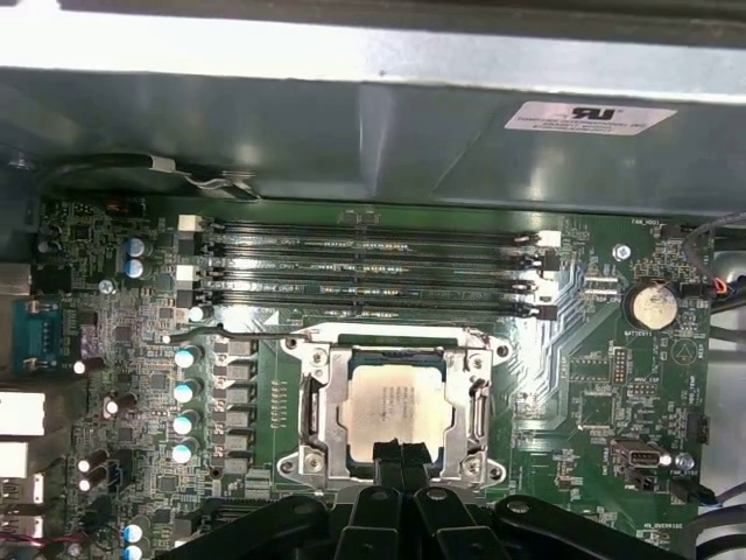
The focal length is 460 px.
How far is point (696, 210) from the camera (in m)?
0.196
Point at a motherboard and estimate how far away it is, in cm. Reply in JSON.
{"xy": [561, 326], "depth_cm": 21.0}
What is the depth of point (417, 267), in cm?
20.6
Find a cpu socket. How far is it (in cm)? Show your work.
Position in the image: (405, 384)
Edges: (298, 404), (488, 412)
Size in the image = √((488 - 298)² + (412 - 404)²) = 190 px
Physical size ≈ 8.4 cm
Depth = focal length × physical size / size in the image = 460 × 8.4 / 190 = 20.3 cm
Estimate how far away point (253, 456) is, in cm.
20.8
